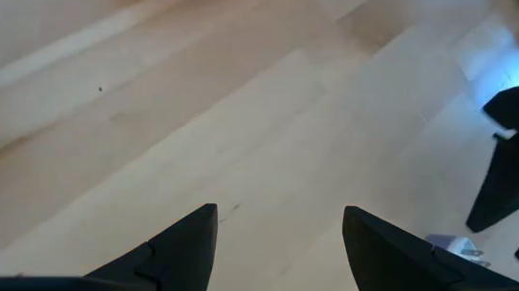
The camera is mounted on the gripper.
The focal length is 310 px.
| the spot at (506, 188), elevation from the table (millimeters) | 79 |
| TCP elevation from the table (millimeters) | 129 |
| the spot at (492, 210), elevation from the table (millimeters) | 69 |
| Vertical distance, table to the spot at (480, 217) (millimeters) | 60 |
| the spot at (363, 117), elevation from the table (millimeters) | 0 |
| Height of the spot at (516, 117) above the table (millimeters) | 105 |
